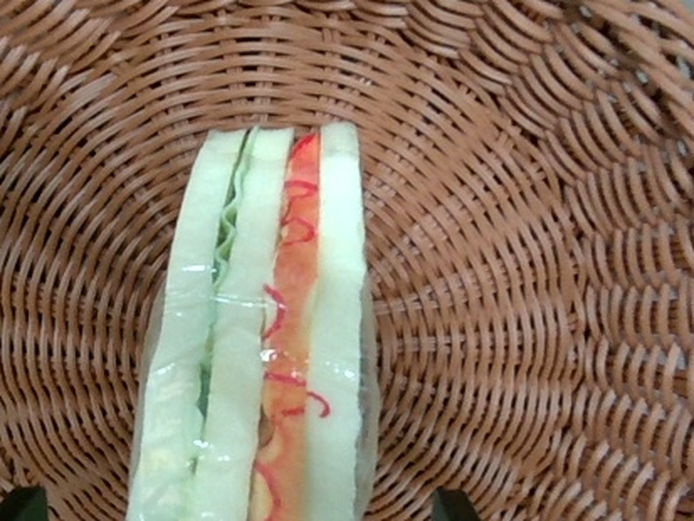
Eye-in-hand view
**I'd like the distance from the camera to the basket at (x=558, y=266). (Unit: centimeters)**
22.5

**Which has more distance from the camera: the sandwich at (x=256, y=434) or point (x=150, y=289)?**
point (x=150, y=289)

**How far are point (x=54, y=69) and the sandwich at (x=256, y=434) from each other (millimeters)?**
138

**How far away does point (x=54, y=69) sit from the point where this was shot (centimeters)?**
20.2

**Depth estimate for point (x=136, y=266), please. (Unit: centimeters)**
21.7

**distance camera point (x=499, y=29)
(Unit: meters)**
0.192

